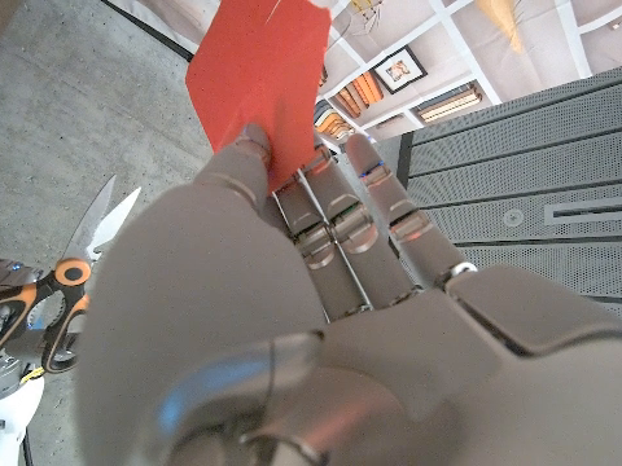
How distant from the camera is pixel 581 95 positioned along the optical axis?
1.179 m

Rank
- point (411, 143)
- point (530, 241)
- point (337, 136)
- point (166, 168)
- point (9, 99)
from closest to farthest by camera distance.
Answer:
point (9, 99), point (166, 168), point (337, 136), point (530, 241), point (411, 143)

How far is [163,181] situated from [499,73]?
0.865m

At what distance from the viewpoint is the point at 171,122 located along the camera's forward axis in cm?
85.2

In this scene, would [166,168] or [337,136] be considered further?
[337,136]

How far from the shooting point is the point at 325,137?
3.426 ft

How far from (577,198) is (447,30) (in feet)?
3.129

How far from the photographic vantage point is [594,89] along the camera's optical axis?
1151 millimetres

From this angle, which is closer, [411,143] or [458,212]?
[458,212]

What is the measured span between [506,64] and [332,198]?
0.689m

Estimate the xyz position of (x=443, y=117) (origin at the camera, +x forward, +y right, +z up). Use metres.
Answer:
(0.782, 0.361, 0.289)

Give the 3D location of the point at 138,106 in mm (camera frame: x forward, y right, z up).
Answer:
(796, -465, 312)

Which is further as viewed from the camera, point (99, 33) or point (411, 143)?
point (411, 143)

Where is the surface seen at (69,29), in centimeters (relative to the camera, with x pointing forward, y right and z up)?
(70.9, -57.2, 44.4)

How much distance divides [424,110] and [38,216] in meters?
0.957

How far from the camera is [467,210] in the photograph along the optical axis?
137.1 centimetres

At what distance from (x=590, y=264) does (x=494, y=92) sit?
79.0cm

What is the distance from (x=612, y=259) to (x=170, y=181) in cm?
147.8

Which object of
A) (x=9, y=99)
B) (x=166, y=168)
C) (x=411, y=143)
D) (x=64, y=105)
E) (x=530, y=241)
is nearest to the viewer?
(x=9, y=99)

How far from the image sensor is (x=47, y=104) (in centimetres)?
67.5

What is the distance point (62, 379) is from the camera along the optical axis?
2.169 feet

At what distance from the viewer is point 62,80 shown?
69.6cm

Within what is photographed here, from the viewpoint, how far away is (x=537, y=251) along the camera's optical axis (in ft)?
3.716
